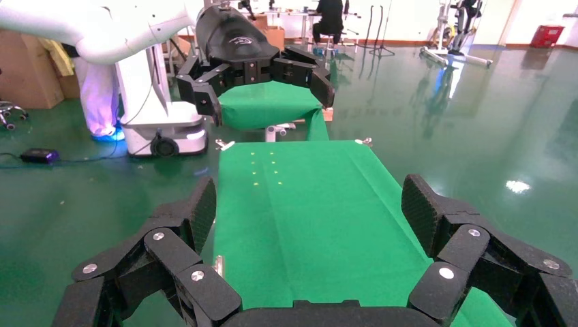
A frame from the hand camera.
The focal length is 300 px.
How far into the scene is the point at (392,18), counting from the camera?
5.35 metres
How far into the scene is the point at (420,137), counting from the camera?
2.61 metres
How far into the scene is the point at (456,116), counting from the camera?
2.98 metres
